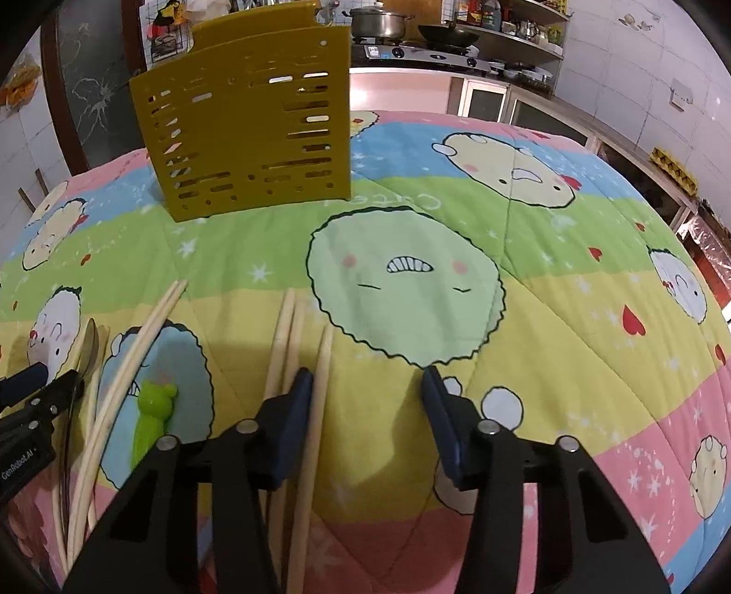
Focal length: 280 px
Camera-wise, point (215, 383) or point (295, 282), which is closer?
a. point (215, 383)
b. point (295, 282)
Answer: a
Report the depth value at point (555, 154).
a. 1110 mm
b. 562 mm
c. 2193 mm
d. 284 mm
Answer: d
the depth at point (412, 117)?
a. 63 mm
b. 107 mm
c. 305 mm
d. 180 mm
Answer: c
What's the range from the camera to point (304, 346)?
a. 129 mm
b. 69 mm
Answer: a
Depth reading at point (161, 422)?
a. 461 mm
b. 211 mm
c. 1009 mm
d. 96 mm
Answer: d
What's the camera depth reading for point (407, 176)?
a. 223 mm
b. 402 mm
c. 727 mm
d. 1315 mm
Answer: a
